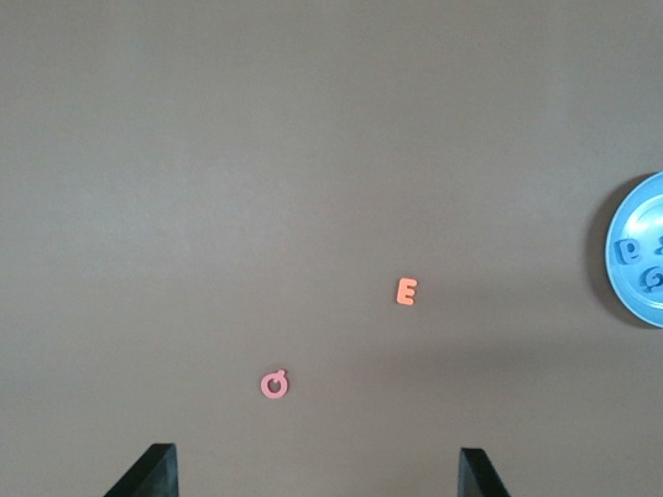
**Question:** Tell me the sideways offset of the orange letter near [407, 284] relative to the end effector. In cm, please. Count right as positive.
**Answer:** +8.2

**Question:** What's the vertical misalignment between the gripper heading and the orange letter near [407, 284], seen in the wrist cam, in cm? Use signs: + is up.
**Answer:** +3.0

**Question:** In the direction the fingers point, how far is the orange letter near [407, 284] ahead of the jaws, in cm?
**Answer:** 43.2

